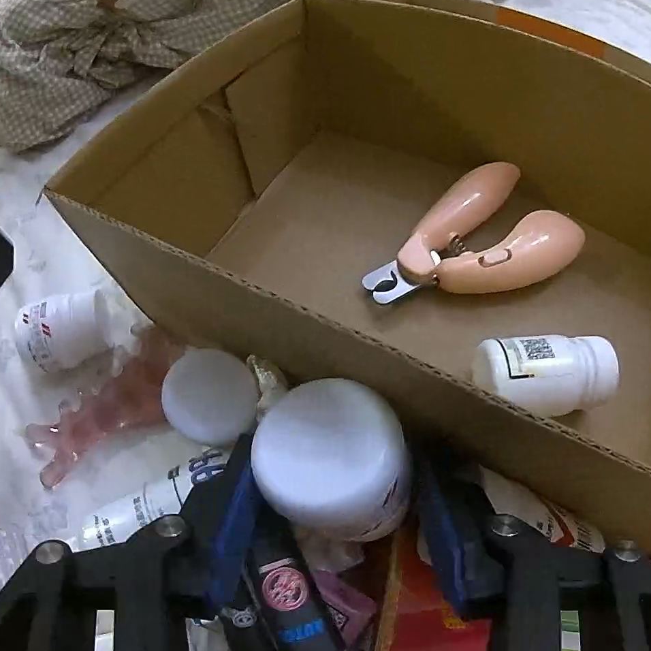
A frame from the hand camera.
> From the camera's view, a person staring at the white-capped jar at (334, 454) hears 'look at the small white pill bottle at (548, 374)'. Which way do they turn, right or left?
right
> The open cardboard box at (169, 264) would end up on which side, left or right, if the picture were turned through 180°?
right
